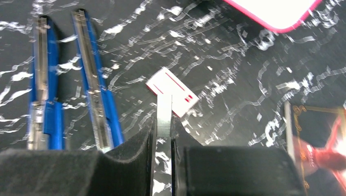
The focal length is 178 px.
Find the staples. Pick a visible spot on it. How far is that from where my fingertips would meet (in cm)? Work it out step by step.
Where the fingertips would meet: pixel (163, 120), depth ≈ 14.9 cm
Staples: pixel (164, 113), depth ≈ 14.7 cm
Ahead = object depth - fingertip depth = 14.7 - 14.9 = -0.2 cm
Right of the fingertips ≈ 0.0 cm
Down from the fingertips ≈ -0.6 cm
Straight-line distance = sqrt(ahead^2 + right^2 + down^2) = sqrt((-0.2)^2 + 0.0^2 + (-0.6)^2) = 0.6 cm
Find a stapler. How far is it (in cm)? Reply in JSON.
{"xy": [93, 81], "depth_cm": 24.2}
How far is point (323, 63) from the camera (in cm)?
28.1
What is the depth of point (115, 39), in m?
0.289
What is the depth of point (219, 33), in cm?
29.4
